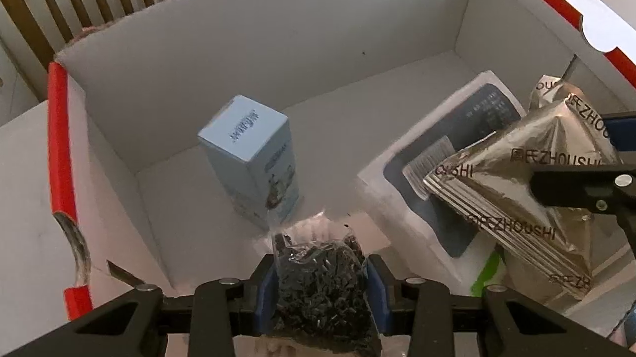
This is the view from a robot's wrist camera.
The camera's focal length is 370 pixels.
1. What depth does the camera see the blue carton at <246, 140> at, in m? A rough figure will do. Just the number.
0.16
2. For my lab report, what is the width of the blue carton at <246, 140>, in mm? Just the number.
40
